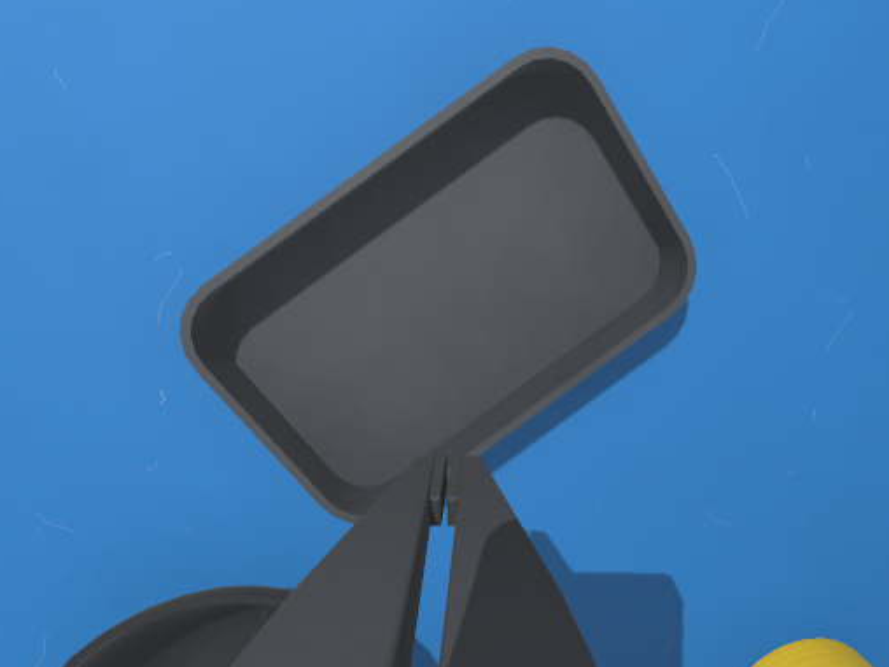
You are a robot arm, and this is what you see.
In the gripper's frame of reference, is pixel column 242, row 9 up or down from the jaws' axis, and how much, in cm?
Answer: up 8.4
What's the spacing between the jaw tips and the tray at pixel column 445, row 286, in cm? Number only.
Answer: 12.4
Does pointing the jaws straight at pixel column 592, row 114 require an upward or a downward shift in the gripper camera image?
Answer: up
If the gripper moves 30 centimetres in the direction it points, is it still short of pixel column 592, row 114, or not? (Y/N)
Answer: N
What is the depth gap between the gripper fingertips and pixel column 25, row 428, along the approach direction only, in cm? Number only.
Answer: 9.1
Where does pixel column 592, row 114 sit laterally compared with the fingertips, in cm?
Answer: right 4.2
